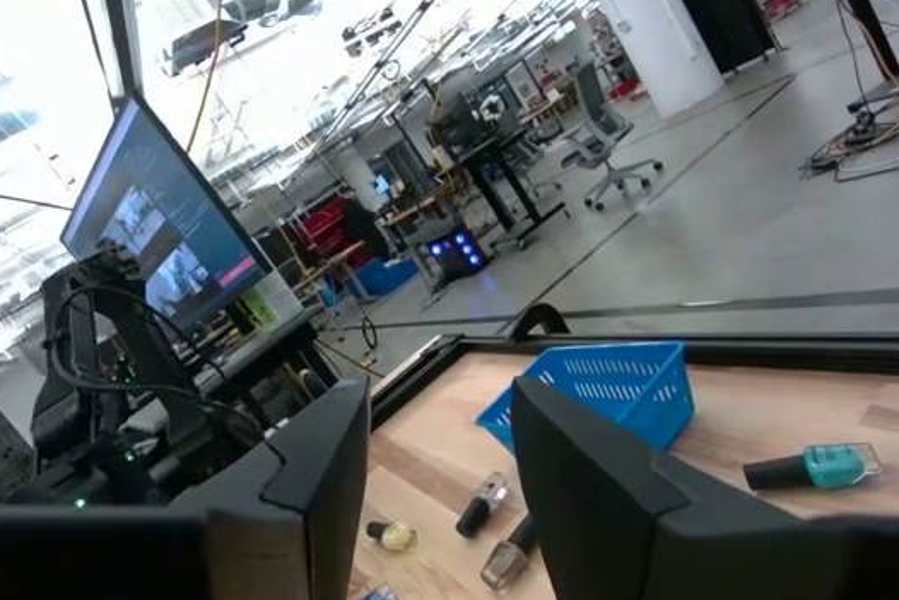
Q1. Does steering the gripper right carry it away from the blue nail polish bottle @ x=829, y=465?
A1. No.

Q2. Would the fingertips stop short of the basket @ x=624, y=378 with the gripper advancing 20 centimeters?
A2. Yes.

Q3. Camera-relative depth: does the blue nail polish bottle move closer or farther to get to the basket @ x=624, y=378?
A3. farther

Q4. Moving the basket @ x=624, y=378 toward the blue nail polish bottle: is that a move to the left or to the right in this view?
A4. right

Q5. To get the dark cap @ x=776, y=472 over to the basket @ x=624, y=378, would it have to go right or left in the image?
A5. left

Q6. which direction in depth does the dark cap @ x=776, y=472 travel to get to the basket @ x=624, y=378: farther from the camera or closer to it?
A6. farther

